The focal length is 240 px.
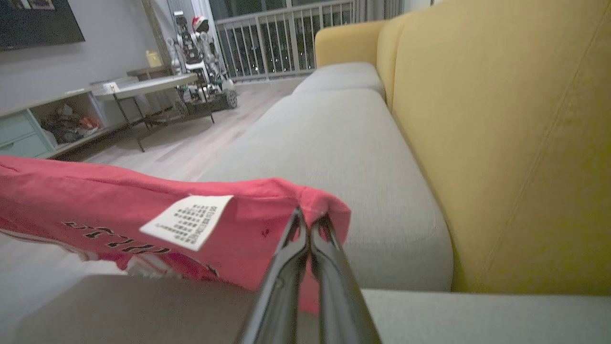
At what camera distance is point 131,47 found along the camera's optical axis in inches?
101.26

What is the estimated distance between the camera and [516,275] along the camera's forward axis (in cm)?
31.2

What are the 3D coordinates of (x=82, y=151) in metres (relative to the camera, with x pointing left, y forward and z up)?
(2.070, 2.107, 0.369)

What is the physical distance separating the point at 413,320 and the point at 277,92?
11.330ft

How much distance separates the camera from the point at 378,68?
6.373ft

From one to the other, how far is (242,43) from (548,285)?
4.14 meters

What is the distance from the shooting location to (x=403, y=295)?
0.825 feet

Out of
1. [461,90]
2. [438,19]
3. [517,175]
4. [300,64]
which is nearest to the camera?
[517,175]

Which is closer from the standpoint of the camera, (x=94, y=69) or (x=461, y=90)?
(x=461, y=90)

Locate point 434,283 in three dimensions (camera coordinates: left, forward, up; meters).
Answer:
(-0.193, 0.350, -0.139)

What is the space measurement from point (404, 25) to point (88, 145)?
2.88 m

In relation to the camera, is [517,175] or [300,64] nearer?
[517,175]

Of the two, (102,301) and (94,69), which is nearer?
(102,301)

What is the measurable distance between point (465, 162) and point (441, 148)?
0.390 ft

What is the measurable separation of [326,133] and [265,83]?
3.36 meters

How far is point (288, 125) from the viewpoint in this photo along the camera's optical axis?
2.505 feet

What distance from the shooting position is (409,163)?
50.6 centimetres

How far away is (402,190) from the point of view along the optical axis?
16.79 inches

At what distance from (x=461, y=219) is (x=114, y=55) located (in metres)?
3.37

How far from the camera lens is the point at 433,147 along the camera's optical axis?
554 millimetres

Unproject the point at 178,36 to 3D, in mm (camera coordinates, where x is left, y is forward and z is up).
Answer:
(1276, 2308, 1555)

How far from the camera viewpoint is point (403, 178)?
17.99 inches

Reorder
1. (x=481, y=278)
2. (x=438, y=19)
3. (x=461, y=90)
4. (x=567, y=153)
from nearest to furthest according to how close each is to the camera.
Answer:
1. (x=567, y=153)
2. (x=481, y=278)
3. (x=461, y=90)
4. (x=438, y=19)
